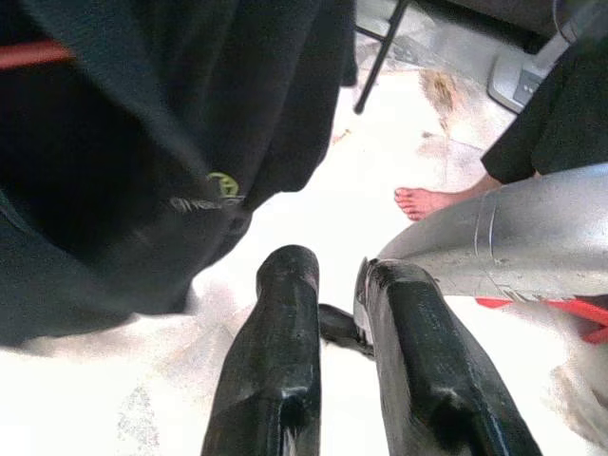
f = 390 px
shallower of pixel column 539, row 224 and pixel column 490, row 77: pixel column 539, row 224
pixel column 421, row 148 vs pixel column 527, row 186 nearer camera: pixel column 527, row 186
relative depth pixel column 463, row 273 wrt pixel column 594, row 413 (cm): -57
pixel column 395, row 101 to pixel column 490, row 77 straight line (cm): 41
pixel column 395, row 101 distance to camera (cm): 111
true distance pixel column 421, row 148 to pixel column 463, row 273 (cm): 80
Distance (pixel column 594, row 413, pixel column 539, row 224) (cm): 92
